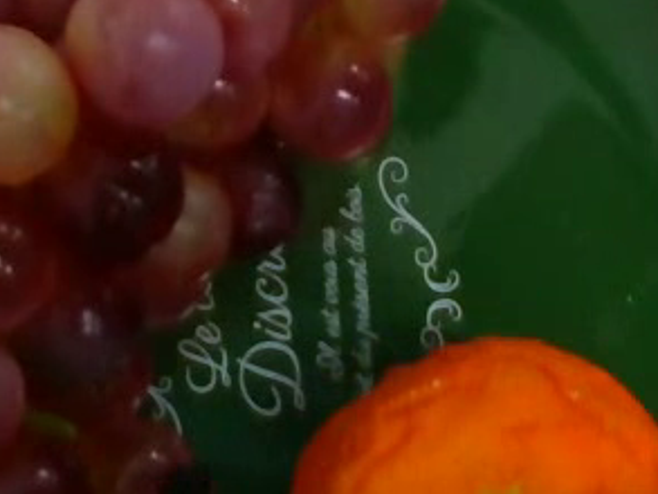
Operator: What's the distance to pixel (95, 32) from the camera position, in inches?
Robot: 7.1 in
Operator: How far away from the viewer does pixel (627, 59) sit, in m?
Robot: 0.256 m
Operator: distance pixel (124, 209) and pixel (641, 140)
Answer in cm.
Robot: 10.8 cm
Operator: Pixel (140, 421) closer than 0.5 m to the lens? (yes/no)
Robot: yes
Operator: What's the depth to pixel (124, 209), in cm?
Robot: 19.0 cm
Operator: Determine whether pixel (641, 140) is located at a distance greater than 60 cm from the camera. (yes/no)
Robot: no
